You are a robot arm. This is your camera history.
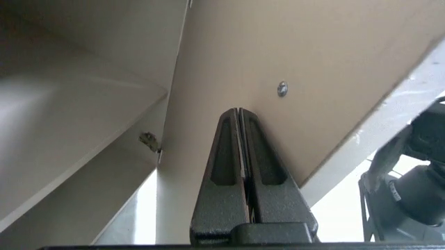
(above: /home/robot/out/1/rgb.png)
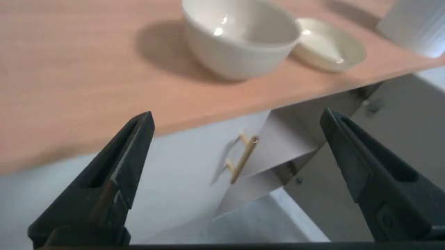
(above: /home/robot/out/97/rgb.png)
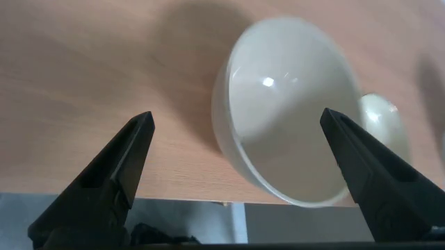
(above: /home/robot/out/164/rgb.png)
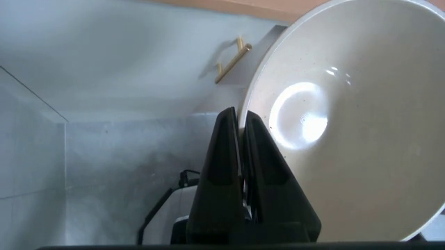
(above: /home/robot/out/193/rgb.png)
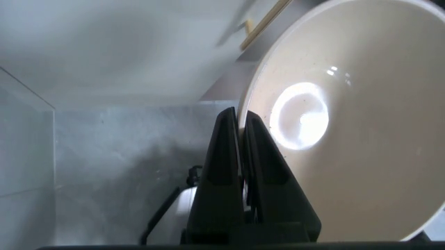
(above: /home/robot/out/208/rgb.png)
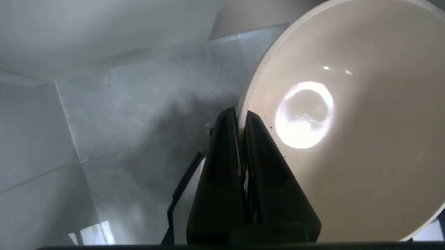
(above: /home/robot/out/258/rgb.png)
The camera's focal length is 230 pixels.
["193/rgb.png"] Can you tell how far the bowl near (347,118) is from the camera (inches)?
7.5 inches
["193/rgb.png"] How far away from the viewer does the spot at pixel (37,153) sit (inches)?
23.2 inches
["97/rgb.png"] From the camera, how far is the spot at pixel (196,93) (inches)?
10.8 inches
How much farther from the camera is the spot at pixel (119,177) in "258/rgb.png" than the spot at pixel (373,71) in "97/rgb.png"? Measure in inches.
9.8 inches
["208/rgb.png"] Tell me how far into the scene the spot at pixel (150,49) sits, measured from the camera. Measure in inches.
14.6 inches
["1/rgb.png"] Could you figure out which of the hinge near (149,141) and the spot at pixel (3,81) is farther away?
the hinge near (149,141)
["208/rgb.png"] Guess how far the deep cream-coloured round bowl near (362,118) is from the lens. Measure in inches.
7.3 inches
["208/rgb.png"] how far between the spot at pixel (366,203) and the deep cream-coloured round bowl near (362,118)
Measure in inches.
2.6 inches
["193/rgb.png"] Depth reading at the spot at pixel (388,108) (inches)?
7.0 inches
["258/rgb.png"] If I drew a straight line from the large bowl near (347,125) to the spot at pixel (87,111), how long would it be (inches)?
26.6 inches
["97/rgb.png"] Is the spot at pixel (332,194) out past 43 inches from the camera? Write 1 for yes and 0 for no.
0
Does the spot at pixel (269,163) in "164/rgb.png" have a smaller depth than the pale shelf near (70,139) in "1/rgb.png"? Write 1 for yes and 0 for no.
1
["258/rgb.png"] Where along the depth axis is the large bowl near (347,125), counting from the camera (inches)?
7.1 inches
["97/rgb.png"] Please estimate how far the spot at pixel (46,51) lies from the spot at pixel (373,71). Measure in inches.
20.9 inches
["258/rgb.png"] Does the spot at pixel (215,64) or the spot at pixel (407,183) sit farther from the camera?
the spot at pixel (215,64)
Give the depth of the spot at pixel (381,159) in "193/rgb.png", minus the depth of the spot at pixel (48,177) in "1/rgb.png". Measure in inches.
-5.1 inches
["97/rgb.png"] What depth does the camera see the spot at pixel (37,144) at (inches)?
7.2 inches
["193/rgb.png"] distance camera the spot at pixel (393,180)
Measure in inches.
7.0 inches
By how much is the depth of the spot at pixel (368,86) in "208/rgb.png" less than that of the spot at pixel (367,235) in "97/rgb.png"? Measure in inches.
22.9 inches
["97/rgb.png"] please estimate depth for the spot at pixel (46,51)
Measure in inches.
10.8 inches
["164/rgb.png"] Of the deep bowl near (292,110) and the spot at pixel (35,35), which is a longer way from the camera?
the deep bowl near (292,110)
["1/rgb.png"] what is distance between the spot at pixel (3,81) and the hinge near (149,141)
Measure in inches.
13.7 inches
